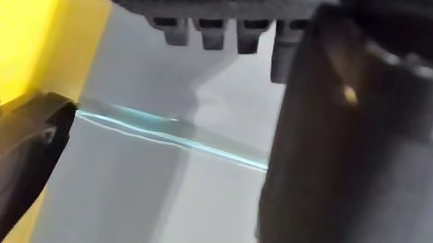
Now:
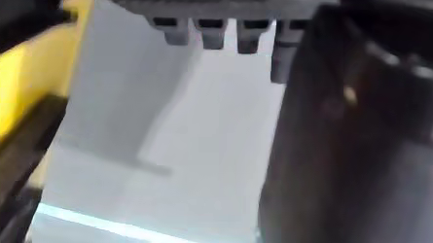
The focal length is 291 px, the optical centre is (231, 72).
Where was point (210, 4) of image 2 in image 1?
on the gripper
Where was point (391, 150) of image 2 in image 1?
on the gripper
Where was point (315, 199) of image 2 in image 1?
on the gripper
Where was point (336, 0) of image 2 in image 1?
on the gripper
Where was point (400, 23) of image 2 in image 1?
on the gripper
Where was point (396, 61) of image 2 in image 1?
on the gripper
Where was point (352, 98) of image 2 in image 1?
on the gripper
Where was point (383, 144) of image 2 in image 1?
on the gripper
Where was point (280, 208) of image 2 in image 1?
on the gripper
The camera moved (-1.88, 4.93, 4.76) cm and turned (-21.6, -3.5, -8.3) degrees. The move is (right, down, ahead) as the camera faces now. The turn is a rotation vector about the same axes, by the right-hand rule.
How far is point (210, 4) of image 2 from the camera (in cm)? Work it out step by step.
Same point in image 1: it moves with the camera, so can't triangulate
Depth ~ 7.2 cm
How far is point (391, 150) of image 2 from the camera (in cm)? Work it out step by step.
Same point in image 1: it moves with the camera, so can't triangulate
Depth ~ 4.7 cm
